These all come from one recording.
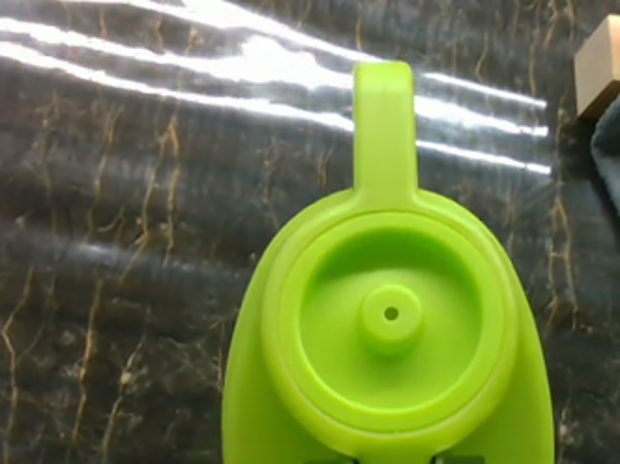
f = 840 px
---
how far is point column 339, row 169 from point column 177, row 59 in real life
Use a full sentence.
Between point column 177, row 59 and point column 339, row 169, the distance is 142 millimetres.
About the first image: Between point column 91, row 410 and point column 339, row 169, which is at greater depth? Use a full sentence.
Seen from the camera, of point column 91, row 410 and point column 339, row 169 the further one is point column 339, row 169.
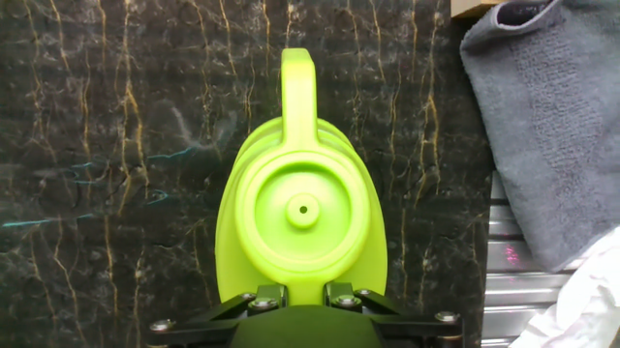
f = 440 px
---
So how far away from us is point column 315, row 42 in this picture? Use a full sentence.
Point column 315, row 42 lies at roughly 428 millimetres from the camera.
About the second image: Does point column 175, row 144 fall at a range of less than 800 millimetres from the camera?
yep
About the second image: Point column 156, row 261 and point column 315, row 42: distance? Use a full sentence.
Going straight from point column 156, row 261 to point column 315, row 42 covers 266 millimetres.
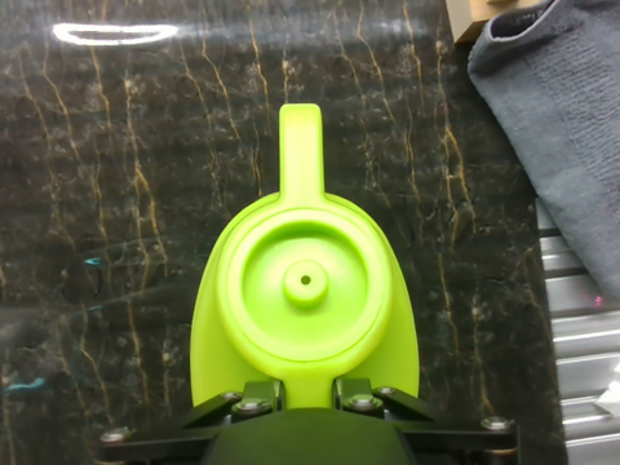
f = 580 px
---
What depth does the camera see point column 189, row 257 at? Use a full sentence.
Along the camera's viewing axis, point column 189, row 257 is 550 millimetres out.
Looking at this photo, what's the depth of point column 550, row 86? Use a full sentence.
Seen from the camera, point column 550, row 86 lies at a depth of 550 millimetres.
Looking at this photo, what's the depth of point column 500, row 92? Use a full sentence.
Point column 500, row 92 sits 547 millimetres from the camera.
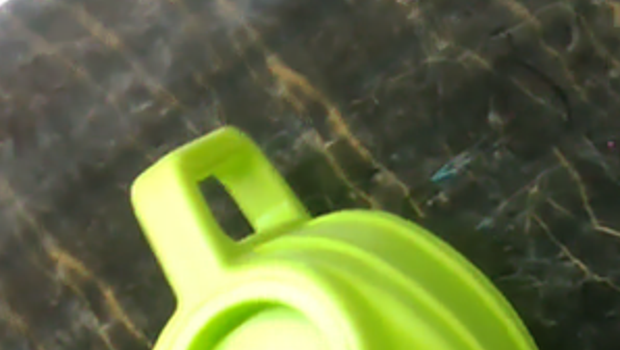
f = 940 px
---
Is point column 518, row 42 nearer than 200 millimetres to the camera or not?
nope
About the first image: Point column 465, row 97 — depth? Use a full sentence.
The camera is separated from point column 465, row 97 by 665 millimetres.
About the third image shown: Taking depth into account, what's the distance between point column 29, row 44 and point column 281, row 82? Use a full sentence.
Point column 29, row 44 and point column 281, row 82 sit about 235 millimetres from each other.
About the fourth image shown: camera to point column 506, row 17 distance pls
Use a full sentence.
Point column 506, row 17 sits 444 millimetres from the camera.
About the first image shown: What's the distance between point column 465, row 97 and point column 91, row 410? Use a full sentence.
The distance separating point column 465, row 97 and point column 91, row 410 is roughly 358 millimetres.
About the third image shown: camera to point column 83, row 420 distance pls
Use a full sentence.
From the lens, point column 83, row 420 is about 547 millimetres away.
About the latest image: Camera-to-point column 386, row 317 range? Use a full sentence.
The estimated depth of point column 386, row 317 from the camera is 309 millimetres.
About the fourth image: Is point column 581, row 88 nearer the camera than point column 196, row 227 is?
nope
